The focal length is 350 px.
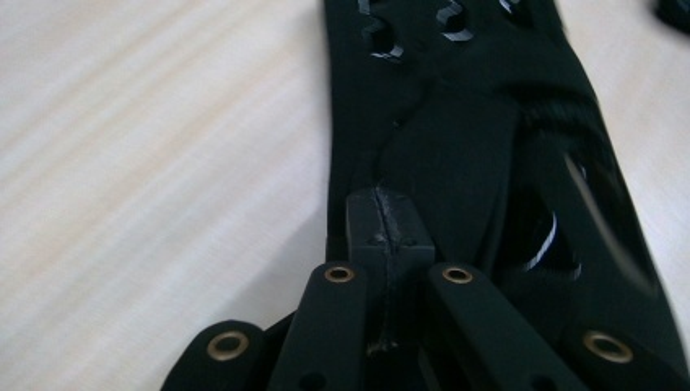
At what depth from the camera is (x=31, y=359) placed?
11.2cm

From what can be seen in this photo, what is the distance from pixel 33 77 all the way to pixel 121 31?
39 millimetres

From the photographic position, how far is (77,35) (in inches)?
5.96

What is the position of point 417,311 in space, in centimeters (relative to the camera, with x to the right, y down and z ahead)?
(1.6, 2.6, 7.8)

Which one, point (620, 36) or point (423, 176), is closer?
point (423, 176)

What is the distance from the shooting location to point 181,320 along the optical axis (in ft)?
0.376

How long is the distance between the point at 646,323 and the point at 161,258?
14.5 centimetres

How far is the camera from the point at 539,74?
0.124 meters

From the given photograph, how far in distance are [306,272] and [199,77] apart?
0.299 ft

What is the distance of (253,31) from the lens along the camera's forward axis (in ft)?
0.493

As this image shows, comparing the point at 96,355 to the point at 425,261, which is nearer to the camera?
the point at 425,261

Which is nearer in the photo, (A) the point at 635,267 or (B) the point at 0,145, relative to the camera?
(A) the point at 635,267

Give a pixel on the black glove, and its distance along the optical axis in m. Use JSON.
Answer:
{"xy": [456, 147], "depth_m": 0.115}

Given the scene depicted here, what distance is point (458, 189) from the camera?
0.107 meters

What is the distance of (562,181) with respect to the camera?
104 millimetres

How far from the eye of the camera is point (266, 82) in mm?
142

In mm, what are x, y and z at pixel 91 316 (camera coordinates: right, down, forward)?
(-83, 40, 115)

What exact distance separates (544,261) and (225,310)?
9.8cm
